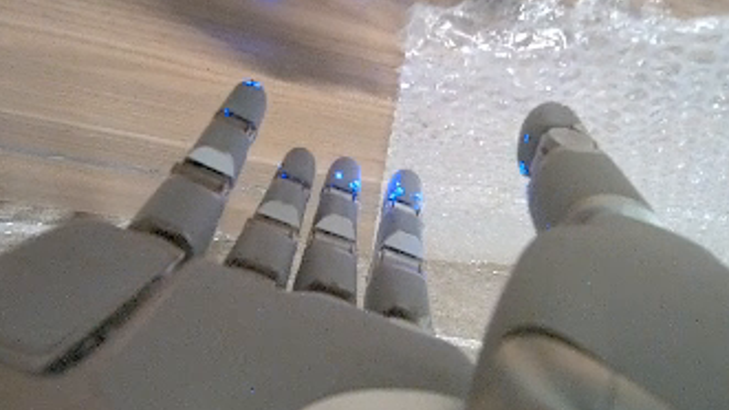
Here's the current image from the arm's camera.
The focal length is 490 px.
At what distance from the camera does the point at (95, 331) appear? Roughly 0.063 meters
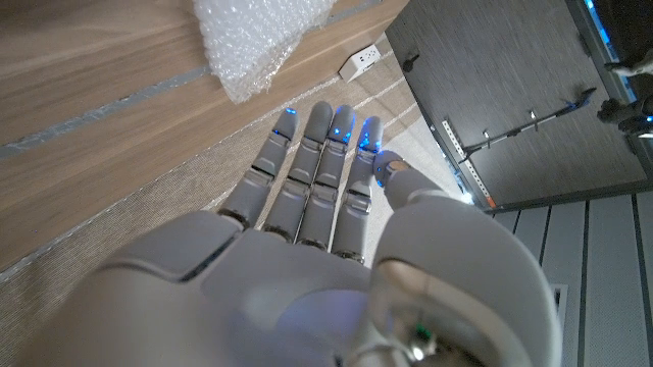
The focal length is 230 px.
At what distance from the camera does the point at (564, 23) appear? Roughly 1.282 meters
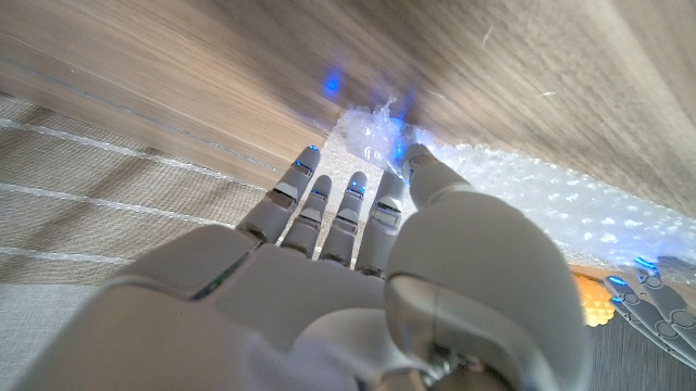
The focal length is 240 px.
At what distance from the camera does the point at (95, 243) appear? Roughly 0.490 meters
